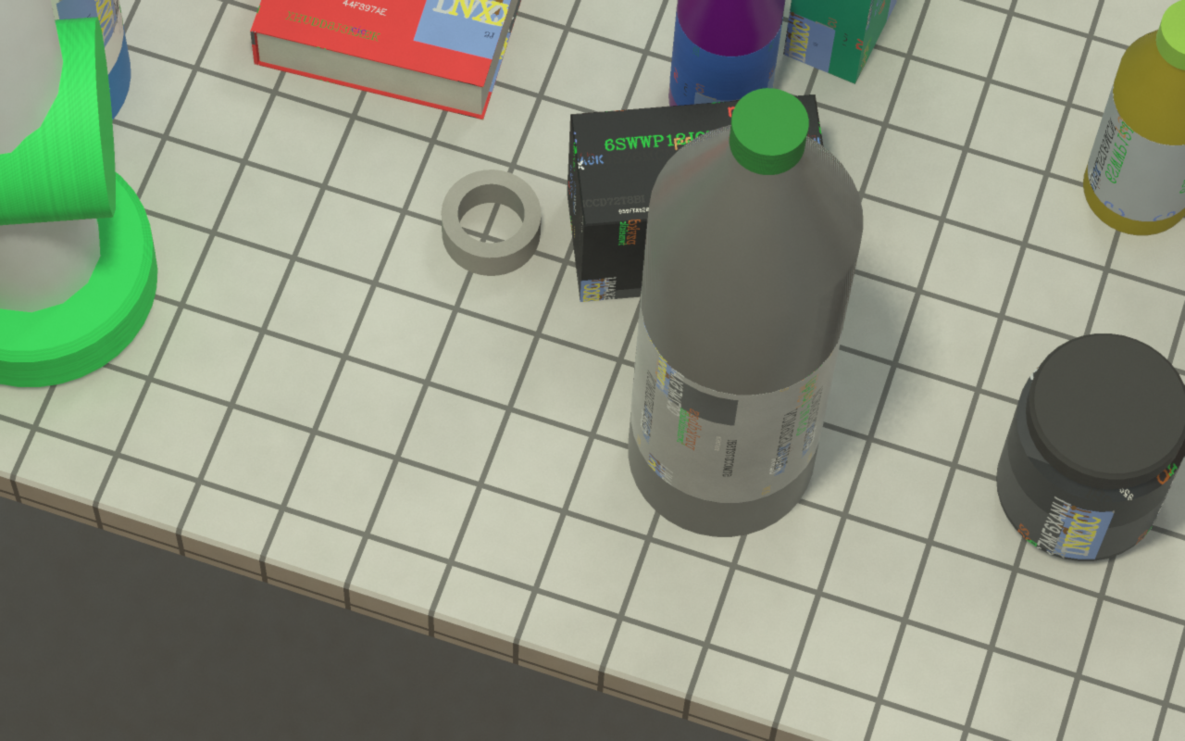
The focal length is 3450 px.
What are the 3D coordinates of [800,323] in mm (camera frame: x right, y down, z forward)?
(85, -19, 1407)

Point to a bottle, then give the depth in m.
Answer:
(741, 319), 1.395 m

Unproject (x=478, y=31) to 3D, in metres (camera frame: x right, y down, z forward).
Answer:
(-0.056, -0.165, 1.676)

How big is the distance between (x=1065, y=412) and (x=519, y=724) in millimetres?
1015

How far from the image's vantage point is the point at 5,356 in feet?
5.227

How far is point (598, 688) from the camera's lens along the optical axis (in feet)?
5.223

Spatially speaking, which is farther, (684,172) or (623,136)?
(623,136)

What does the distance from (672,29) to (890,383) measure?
218 mm

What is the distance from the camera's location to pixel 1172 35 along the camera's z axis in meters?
1.548

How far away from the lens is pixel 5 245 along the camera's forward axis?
1.542 m

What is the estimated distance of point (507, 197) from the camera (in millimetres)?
1663

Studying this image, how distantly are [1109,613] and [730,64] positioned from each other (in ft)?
1.019

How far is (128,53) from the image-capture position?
168.7cm

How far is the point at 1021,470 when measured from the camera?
1554 mm

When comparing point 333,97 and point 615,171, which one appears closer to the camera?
point 615,171

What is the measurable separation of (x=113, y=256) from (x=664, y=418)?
0.285m

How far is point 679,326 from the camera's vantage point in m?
1.426
